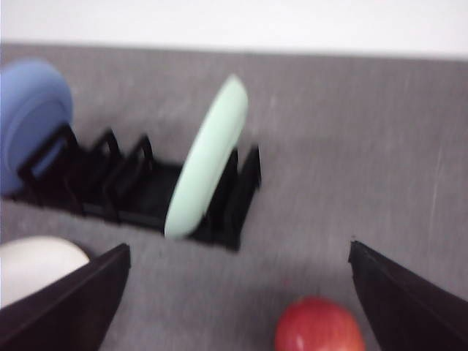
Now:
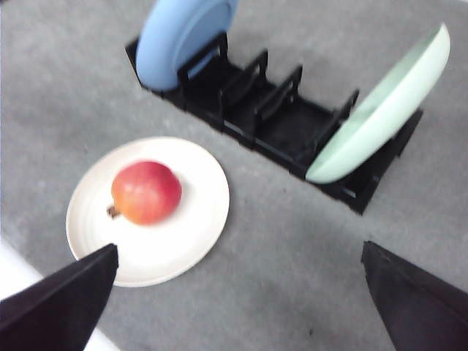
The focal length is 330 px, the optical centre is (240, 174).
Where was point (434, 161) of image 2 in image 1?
[288, 183]
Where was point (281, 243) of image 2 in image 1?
[165, 310]
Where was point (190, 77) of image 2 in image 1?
[38, 173]
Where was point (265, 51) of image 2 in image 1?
[108, 128]
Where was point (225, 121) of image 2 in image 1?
[85, 206]
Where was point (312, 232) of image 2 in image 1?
[194, 286]
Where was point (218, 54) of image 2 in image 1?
[66, 144]
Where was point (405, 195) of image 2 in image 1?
[271, 220]
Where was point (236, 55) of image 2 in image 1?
[92, 140]
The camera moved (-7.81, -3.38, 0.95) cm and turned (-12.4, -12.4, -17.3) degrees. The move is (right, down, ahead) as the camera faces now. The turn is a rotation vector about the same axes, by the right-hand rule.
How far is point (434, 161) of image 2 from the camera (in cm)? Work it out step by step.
Same point in image 1: (288, 183)
Lens distortion: small
Corrected for the turn = (288, 183) rotated by (12.4, 12.4, 17.3) degrees = (371, 136)
Disparity in x = 371 - 434 = -63 px
Pixels from centre = 371 - 240 = 131 px
Depth = (focal length * move right - pixels from centre * move ahead) / disparity = (330 * (-7.81) - 131 * 0.95) / (-63) = (-2577.3 - 124.45) / (-63) = -2701.75 / (-63) = 42.9 cm
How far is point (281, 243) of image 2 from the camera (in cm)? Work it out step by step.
Same point in image 1: (165, 310)
Lens distortion: small
Corrected for the turn = (165, 310) rotated by (12.4, 12.4, 17.3) degrees = (216, 215)
Disparity in x = 216 - 281 = -65 px
Pixels from centre = 216 - 240 = -24 px
Depth = (focal length * move right - pixels from centre * move ahead) / disparity = (330 * (-7.81) - (-24) * 0.95) / (-65) = (-2577.3 - (-22.8)) / (-65) = -2554.5 / (-65) = 39.3 cm
